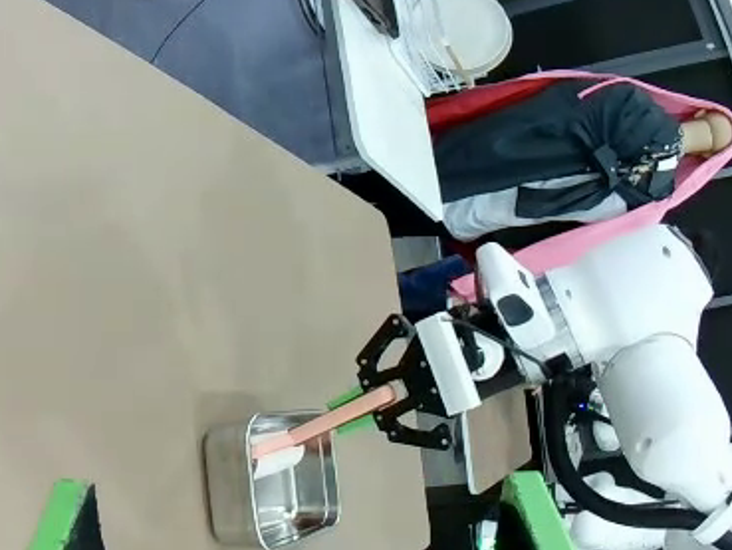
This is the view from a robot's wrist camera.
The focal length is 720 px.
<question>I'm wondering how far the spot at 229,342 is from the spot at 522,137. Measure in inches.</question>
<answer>57.1 in</answer>
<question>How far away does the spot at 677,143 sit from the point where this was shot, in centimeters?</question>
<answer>189.5 cm</answer>
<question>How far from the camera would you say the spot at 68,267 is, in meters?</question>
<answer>0.512 m</answer>
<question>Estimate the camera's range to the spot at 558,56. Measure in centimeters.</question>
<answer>493.8 cm</answer>
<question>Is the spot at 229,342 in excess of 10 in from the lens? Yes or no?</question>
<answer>Yes</answer>
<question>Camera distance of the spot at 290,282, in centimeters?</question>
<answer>87.3 cm</answer>
